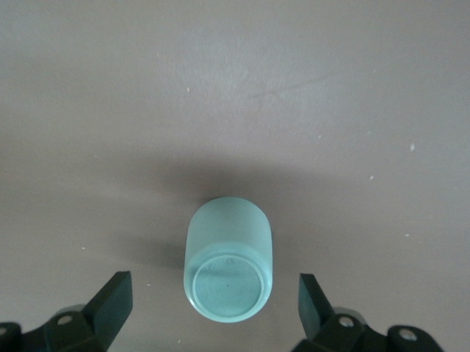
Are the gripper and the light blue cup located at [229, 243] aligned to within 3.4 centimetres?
Yes.
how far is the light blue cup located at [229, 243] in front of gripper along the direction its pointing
0.6 inches.
